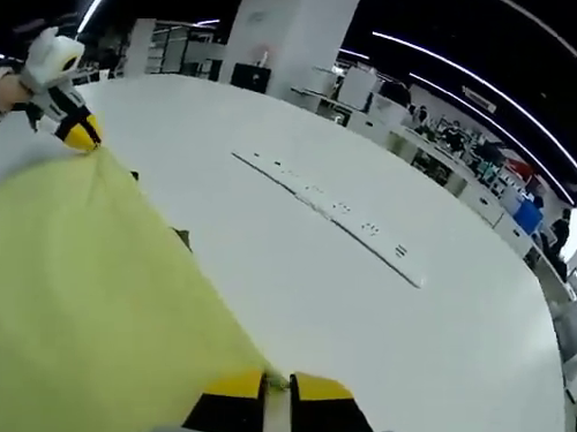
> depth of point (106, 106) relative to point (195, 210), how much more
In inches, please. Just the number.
9.8
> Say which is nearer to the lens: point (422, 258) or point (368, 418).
point (368, 418)
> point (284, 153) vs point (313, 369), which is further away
point (284, 153)
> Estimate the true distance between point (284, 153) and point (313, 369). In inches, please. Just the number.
13.0
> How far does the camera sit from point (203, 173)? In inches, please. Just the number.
10.5
